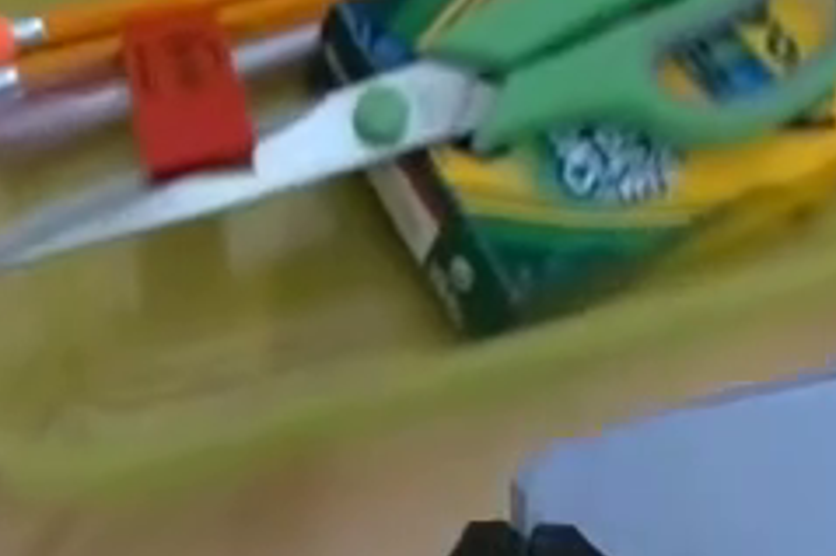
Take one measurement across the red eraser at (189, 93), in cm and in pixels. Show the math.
Physical span ≈ 2.1 cm
Endpoints: (131, 107), (243, 82)
Span in pixels = √((243 - 131)² + (107 - 82)²) = 115 px
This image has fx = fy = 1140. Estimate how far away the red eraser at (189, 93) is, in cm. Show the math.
Depth = focal length · physical span / span in pixels = 1140 · 2.1 / 115 = 20.8 cm
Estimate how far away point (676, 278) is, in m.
0.243
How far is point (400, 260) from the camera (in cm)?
23.1
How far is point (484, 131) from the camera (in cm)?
21.2
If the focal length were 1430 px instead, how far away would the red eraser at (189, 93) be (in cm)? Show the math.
Depth = focal length · physical span / span in pixels = 1430 · 2.1 / 115 = 26.1 cm
